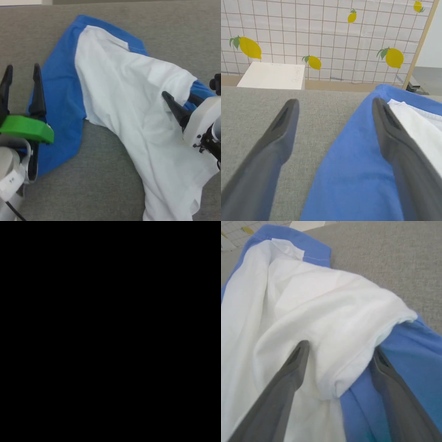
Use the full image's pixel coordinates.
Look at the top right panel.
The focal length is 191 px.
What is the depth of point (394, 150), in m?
0.08
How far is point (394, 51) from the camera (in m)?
0.79
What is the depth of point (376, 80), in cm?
86.5
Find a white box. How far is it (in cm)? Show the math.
Pixel: (272, 75)
Endpoints: (244, 74), (304, 77)
Size in pixels = √((304 - 244)² + (77 - 74)²) = 60 px
Real size ≈ 22.8 cm
Distance from the camera = focal length · real size / size in pixels = 191 · 22.8 / 60 = 72.6 cm
